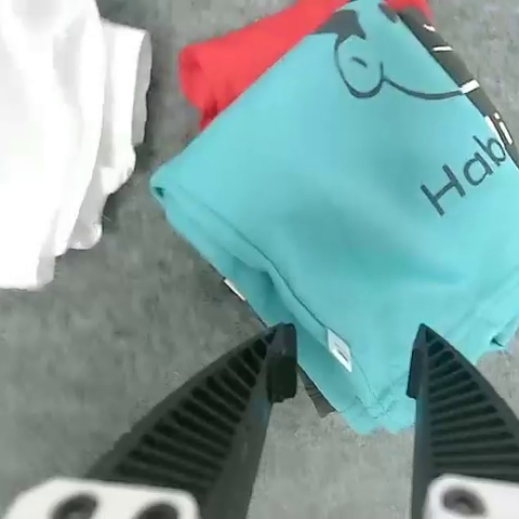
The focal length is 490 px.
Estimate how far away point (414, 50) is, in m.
0.222
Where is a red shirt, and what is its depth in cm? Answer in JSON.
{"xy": [240, 60], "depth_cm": 22.2}
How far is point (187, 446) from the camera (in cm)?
8.7
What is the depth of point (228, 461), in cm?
8.7
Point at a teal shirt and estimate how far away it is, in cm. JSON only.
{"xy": [354, 195], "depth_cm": 19.7}
